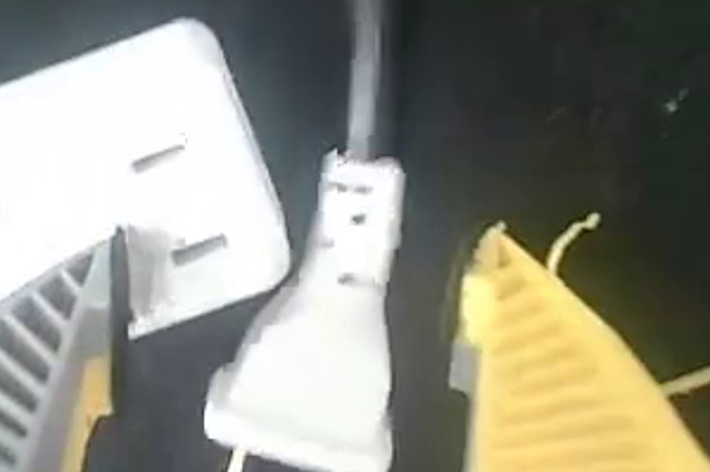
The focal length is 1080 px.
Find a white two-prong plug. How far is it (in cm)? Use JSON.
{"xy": [300, 397], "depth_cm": 13.9}
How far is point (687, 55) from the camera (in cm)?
14.2
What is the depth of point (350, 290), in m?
0.137
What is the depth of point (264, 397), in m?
0.139
